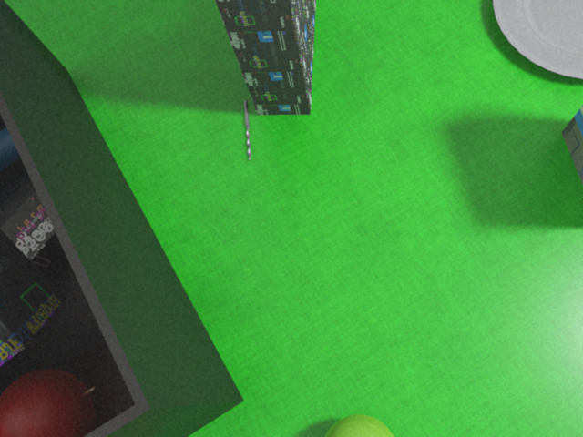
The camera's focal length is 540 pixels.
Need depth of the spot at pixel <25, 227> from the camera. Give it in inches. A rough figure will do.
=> 19 in
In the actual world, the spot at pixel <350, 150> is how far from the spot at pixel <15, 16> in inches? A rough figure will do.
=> 13 in
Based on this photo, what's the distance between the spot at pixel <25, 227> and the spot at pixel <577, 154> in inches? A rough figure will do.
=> 20 in
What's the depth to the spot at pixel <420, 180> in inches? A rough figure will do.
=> 20 in
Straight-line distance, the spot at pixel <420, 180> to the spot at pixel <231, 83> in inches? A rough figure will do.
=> 9 in
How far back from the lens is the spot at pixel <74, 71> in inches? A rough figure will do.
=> 23 in
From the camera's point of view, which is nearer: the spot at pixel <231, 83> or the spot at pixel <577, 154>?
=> The spot at pixel <577, 154>
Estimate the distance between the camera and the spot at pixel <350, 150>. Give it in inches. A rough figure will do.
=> 21 in
